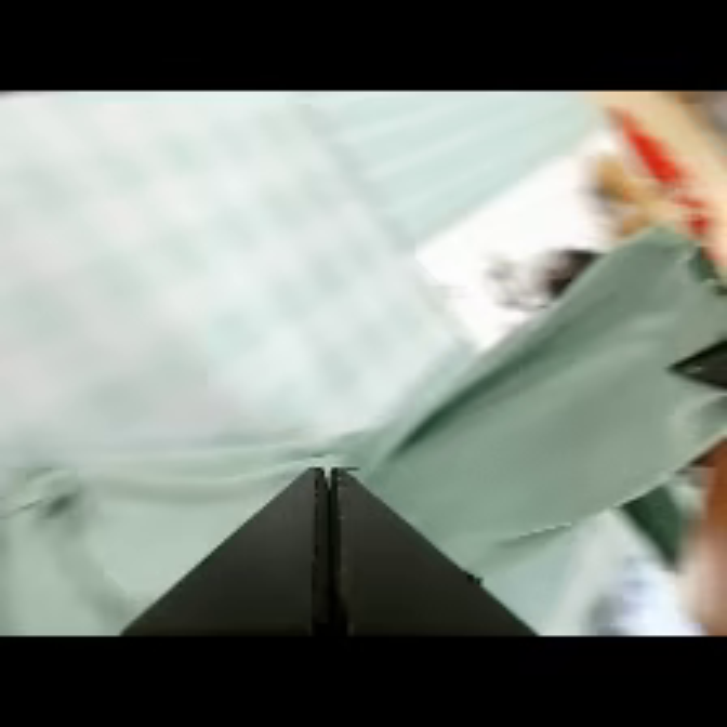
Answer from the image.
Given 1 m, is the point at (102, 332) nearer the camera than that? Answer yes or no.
yes
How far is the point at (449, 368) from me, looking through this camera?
That's 82.7 cm.
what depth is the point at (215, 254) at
Around 65.8 cm.
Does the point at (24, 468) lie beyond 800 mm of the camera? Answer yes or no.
no
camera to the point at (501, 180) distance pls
It's roughly 107.7 cm from the lens.
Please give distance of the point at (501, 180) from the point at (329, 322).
I'd say 47.5 cm.
